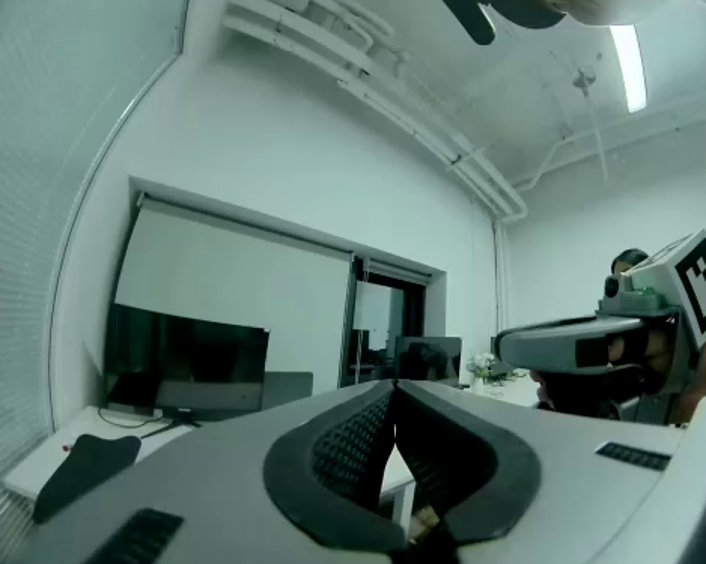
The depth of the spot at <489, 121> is 6.7 feet.
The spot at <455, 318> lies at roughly 6.7 feet from the camera.
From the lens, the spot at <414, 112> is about 5.6 feet away.
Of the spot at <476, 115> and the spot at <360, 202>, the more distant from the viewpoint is the spot at <476, 115>.
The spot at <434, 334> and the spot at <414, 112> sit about 6.9 feet from each other.
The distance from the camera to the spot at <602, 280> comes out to 5.5 feet.
